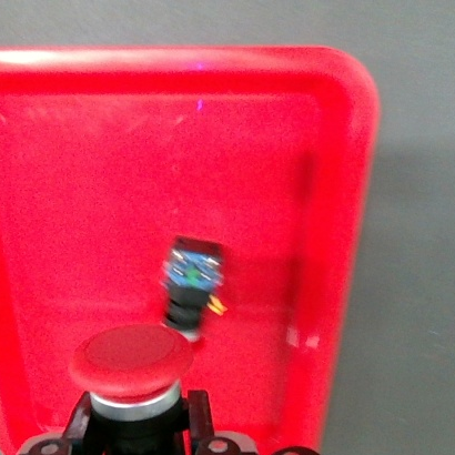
Grasp planning: width of the red button at <129, 363> in centimeters?
Answer: 3.9
Which has the larger distance to the camera, the red button at <129, 363> or the red tray at <74, 158>?
Answer: red tray
